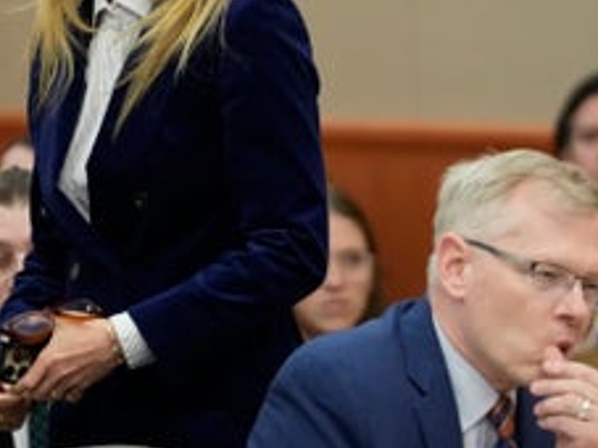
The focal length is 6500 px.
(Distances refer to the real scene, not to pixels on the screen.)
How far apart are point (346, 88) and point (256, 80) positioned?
10825mm

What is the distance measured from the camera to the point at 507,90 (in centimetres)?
1757

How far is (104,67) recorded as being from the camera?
8.24 m

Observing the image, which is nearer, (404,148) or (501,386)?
(501,386)

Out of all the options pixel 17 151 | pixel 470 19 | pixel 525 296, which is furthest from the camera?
pixel 470 19

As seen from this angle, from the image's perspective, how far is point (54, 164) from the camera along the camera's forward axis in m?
8.31

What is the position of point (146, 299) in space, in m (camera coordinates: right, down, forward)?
(-0.19, 0.09, 8.17)

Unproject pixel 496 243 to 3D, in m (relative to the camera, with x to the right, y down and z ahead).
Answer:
(0.23, 0.02, 7.45)

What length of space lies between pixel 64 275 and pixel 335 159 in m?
10.1

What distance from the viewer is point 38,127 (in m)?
8.40

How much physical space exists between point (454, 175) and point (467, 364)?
295mm

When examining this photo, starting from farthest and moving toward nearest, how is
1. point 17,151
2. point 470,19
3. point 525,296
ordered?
point 470,19 > point 17,151 > point 525,296

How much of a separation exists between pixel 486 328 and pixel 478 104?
34.3 feet

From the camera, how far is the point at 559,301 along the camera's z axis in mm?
7396

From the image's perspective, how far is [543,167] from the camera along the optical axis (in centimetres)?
751

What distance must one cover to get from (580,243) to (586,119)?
781cm

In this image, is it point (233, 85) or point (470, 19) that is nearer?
point (233, 85)

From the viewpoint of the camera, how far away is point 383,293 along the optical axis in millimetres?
16306

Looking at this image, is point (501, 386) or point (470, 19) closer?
point (501, 386)

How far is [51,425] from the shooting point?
8.66 meters

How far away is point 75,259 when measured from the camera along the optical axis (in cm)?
842

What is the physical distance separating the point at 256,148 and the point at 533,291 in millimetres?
703

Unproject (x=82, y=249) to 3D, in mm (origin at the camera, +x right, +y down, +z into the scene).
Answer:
(-276, 32, 8314)
